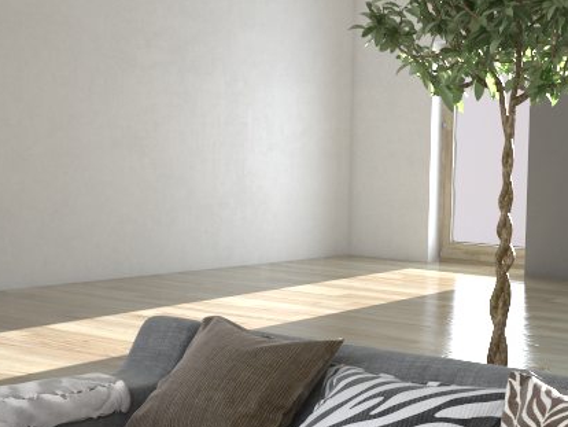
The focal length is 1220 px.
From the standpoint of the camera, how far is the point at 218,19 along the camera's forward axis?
36.1 ft

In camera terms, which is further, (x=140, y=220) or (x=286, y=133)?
(x=286, y=133)

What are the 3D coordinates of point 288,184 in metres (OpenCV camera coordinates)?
(0.06, -0.27, 11.82)

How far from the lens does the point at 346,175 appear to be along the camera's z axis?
1247 cm

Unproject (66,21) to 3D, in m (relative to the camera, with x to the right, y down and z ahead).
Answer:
(-1.64, -1.48, 9.79)

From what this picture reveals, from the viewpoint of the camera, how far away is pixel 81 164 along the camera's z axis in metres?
9.98

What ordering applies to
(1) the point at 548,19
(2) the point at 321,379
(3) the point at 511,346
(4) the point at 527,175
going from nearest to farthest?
(1) the point at 548,19 < (2) the point at 321,379 < (3) the point at 511,346 < (4) the point at 527,175

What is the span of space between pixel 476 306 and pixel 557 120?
2531 millimetres

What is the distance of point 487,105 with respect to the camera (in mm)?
11649

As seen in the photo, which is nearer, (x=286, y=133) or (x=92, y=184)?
(x=92, y=184)

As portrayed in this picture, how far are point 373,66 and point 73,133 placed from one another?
3.56 meters

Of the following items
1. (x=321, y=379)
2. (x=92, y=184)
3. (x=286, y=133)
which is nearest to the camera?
(x=321, y=379)

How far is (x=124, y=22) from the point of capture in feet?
33.5

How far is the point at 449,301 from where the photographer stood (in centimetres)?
907

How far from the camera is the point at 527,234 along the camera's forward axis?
10.8 meters

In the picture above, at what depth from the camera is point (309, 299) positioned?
29.8 ft

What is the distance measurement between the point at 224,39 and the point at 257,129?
91 centimetres

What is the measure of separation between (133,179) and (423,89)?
313 centimetres

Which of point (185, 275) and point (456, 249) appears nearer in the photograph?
point (185, 275)

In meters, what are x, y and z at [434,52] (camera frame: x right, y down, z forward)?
(0.40, -0.43, 3.25)

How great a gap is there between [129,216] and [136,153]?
0.52m

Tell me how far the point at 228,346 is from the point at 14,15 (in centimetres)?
679

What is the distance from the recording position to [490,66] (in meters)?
3.40
